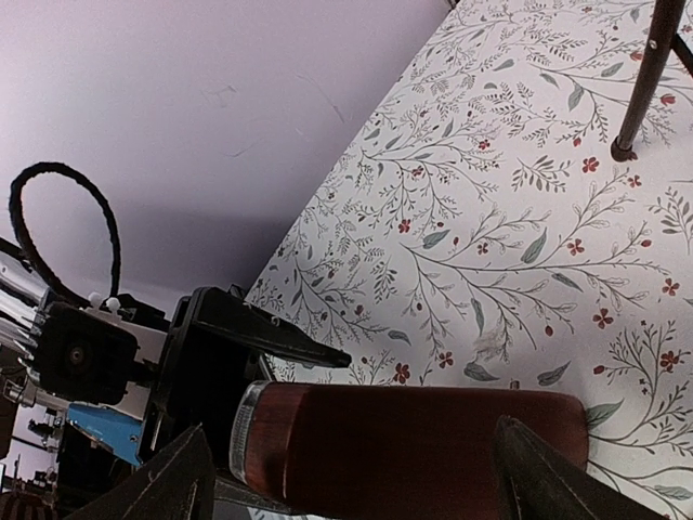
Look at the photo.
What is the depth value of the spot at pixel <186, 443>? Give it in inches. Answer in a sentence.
In this image, the depth of the spot at pixel <186, 443> is roughly 3.2 inches.
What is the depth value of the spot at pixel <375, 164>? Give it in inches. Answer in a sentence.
In this image, the depth of the spot at pixel <375, 164> is roughly 19.9 inches.
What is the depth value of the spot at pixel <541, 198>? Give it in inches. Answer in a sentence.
In this image, the depth of the spot at pixel <541, 198> is roughly 11.4 inches.
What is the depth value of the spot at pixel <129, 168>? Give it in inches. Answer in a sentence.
In this image, the depth of the spot at pixel <129, 168> is roughly 20.2 inches.
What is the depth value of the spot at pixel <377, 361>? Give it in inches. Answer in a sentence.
In this image, the depth of the spot at pixel <377, 361> is roughly 13.7 inches.
